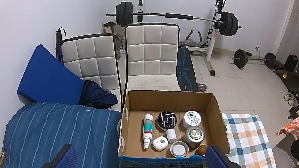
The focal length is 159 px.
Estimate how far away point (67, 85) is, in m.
0.90
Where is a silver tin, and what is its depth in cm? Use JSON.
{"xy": [195, 136], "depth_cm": 50.7}
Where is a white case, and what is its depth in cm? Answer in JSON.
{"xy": [160, 143], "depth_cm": 53.1}
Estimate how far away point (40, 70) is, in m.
0.72
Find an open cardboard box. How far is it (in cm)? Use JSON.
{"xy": [217, 112], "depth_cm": 53.1}
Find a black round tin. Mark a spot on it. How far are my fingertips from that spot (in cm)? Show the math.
Where the fingertips would meet: at (139, 140), depth ≈ 13.1 cm
Black round tin: at (167, 120), depth ≈ 58.6 cm
Ahead = object depth − fingertip depth = 58.6 − 13.1 = 45.5 cm
Right of the fingertips ≈ 10.2 cm
Down from the fingertips ≈ 4.6 cm
Total distance = √(ahead² + right² + down²) = √(45.5² + 10.2² + 4.6²) = 46.9 cm
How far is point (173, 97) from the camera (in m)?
0.59
